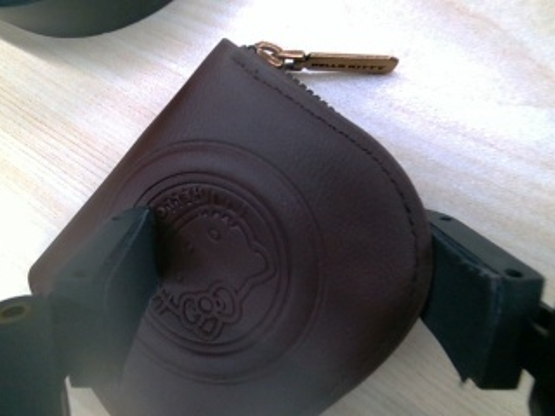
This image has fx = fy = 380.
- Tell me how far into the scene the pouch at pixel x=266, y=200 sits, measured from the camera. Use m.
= 0.094
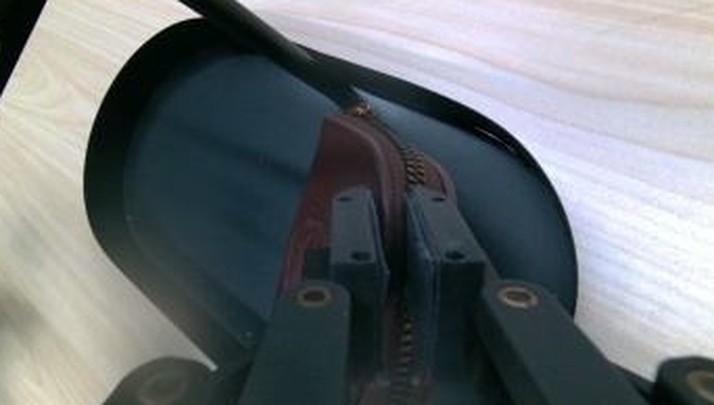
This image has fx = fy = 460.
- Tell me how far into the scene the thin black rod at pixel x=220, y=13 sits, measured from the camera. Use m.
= 0.165
